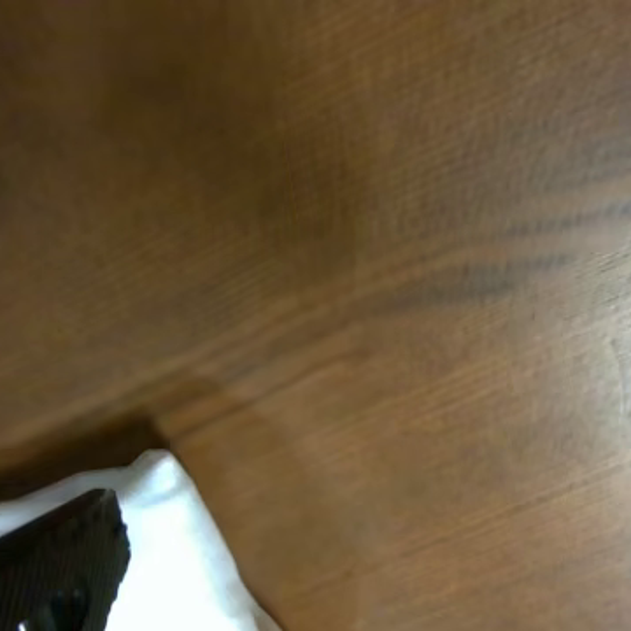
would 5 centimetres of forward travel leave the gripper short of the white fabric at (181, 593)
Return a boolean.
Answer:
True
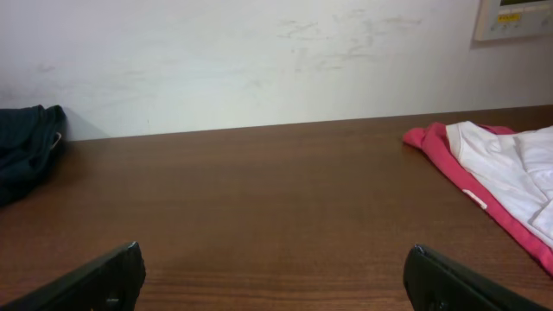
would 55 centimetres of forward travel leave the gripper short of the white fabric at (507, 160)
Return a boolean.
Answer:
False
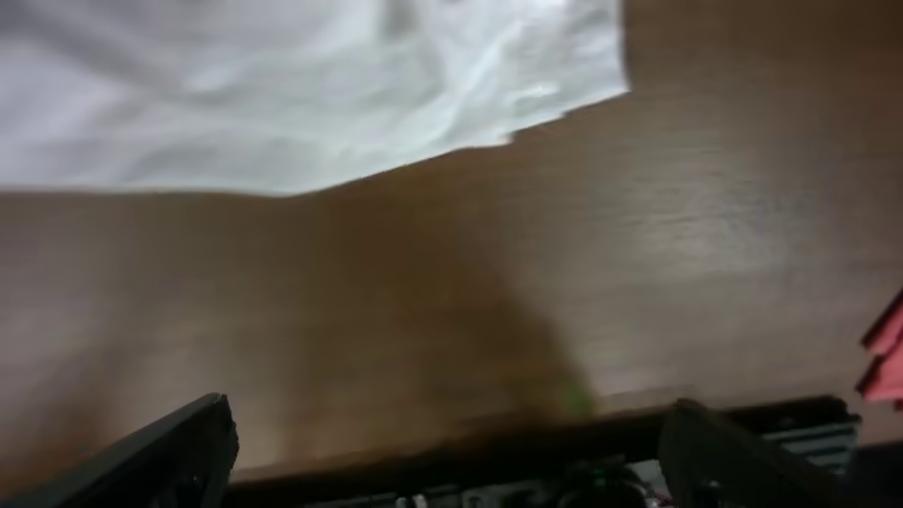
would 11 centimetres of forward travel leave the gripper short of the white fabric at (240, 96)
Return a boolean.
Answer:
True
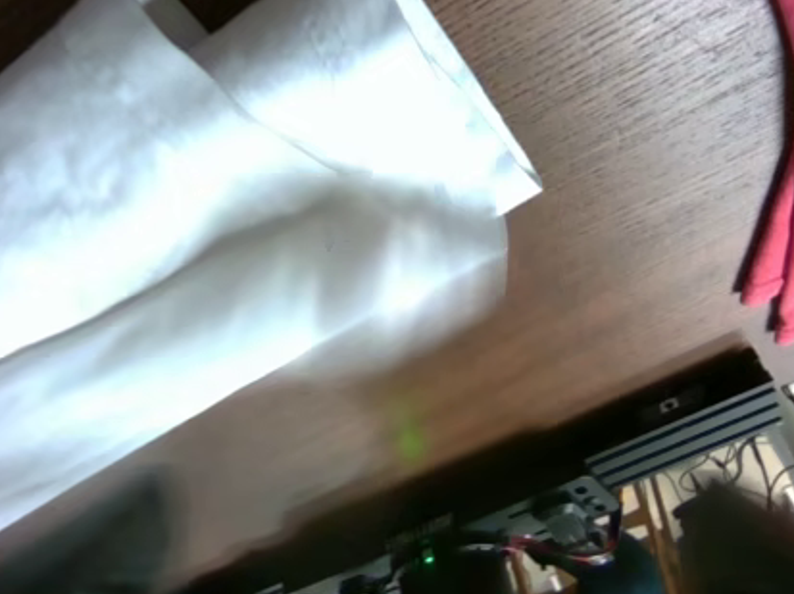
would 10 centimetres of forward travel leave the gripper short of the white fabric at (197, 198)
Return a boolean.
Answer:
False
